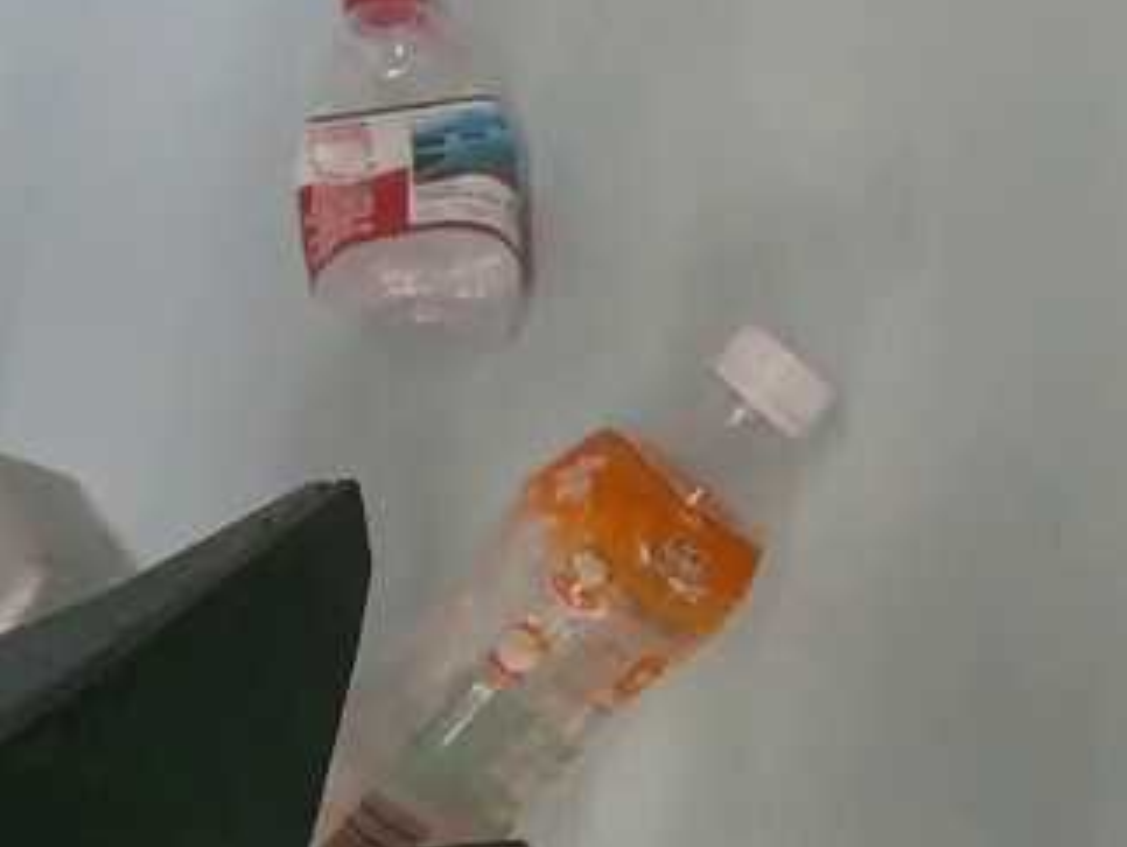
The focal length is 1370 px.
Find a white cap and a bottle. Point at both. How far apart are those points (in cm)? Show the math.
White cap: pixel (778, 386), depth: about 43.8 cm
Bottle: pixel (624, 554), depth: about 34.4 cm
Offset in the image plane: about 5.6 cm
Depth offset = 43.8 - 34.4 = 9.4 cm
Total distance = sqrt(offset in the image plane^2 + depth offset^2) = sqrt(5.6^2 + 9.4^2) = 10.9 cm
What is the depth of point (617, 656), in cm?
35.0
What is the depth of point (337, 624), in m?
0.14
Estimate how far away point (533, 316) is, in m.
0.49
